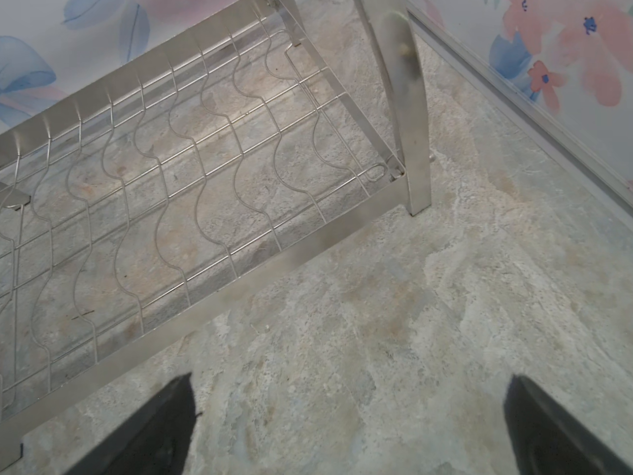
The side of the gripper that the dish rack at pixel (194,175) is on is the left.
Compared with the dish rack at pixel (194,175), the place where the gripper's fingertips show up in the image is lower.
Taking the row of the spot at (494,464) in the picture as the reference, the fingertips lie above it.
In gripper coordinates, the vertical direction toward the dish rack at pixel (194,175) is down.
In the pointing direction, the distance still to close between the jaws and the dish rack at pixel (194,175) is 27.2 cm.
